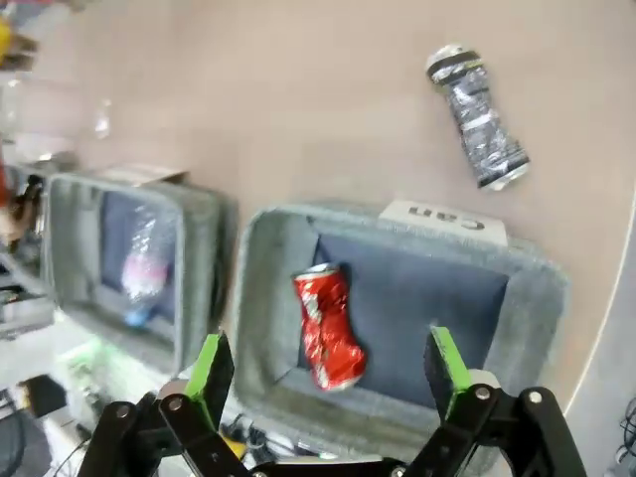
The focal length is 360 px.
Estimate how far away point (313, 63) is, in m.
0.377
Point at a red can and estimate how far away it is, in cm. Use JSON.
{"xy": [336, 358], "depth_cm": 34.8}
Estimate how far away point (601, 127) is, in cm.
26.8
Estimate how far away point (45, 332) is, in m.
0.728
